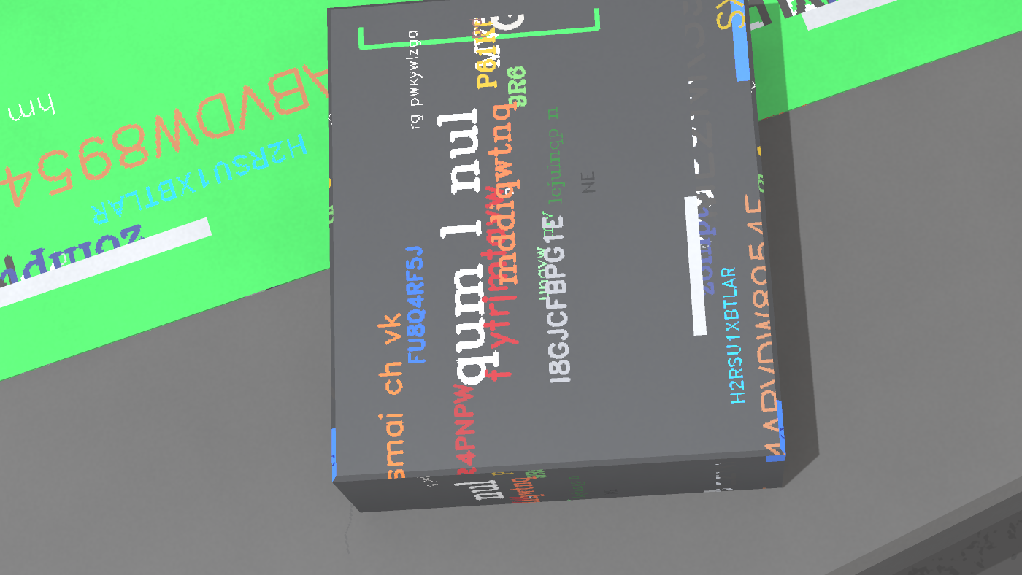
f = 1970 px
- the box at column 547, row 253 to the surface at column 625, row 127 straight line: 1 inch
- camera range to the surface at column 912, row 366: 13 inches
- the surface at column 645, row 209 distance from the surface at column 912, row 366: 2 inches
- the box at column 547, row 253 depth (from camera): 13 inches
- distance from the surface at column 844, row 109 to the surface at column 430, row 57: 3 inches
